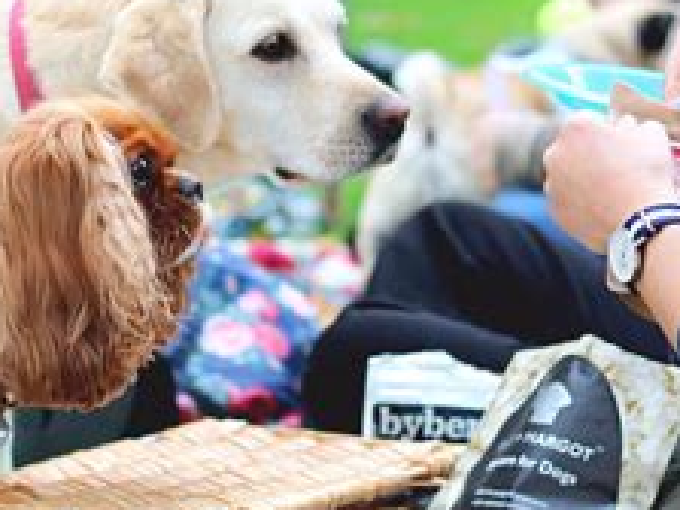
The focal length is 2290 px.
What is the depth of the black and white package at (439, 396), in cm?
379.1
